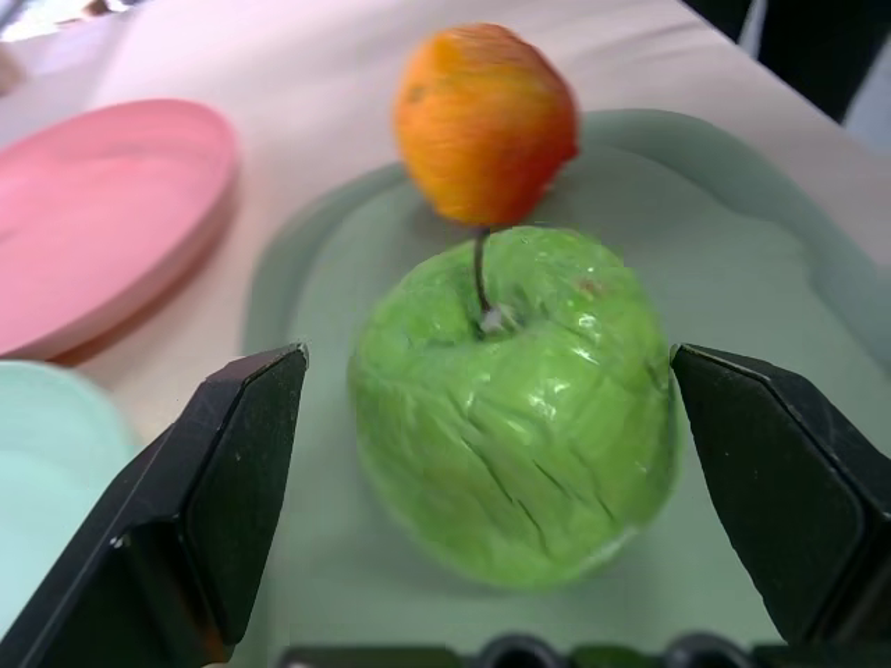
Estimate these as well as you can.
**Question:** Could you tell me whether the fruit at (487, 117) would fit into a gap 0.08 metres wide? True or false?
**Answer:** True.

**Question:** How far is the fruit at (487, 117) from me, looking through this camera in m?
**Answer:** 0.174 metres.

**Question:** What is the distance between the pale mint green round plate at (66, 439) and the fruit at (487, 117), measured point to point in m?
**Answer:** 0.170 metres.

